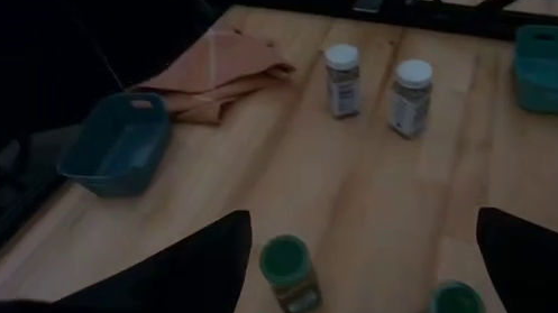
**The round lid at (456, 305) is the target. Which way does the tan-lidded spice jar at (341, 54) have to move in the image to reach it, right or left?**
right

**Thinking about the round lid, would the tan-lidded spice jar need to go farther away from the camera or closer to the camera to end up in the same spot?**
closer

**For reaching the round lid, does the tan-lidded spice jar go up or down in the picture?**
down

